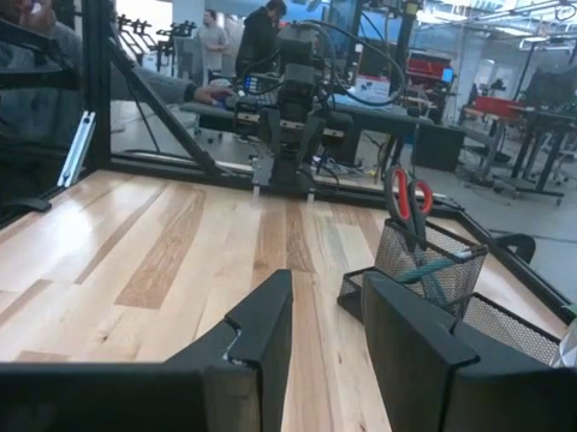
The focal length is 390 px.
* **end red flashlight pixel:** no end red flashlight in this image
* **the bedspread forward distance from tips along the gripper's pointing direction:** no bedspread in this image
